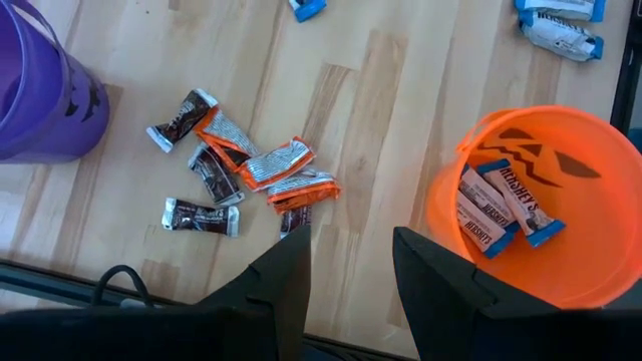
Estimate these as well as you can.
Measured at the fingertips, my distance to the orange basket located at (x=587, y=236) is 0.269 metres.
